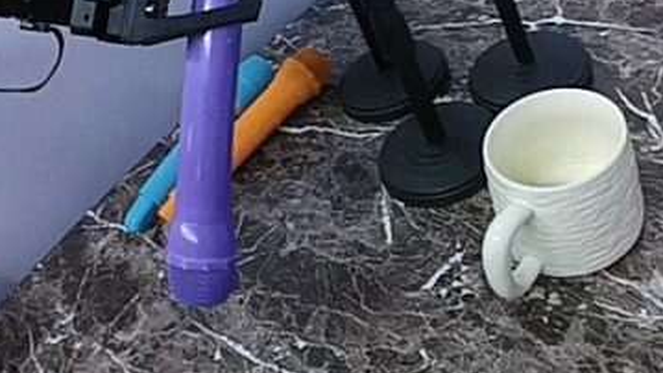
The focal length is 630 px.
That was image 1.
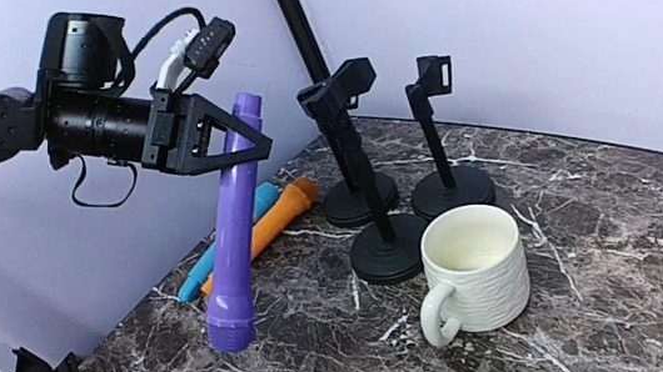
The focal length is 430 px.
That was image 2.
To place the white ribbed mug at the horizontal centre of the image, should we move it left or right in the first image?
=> Left.
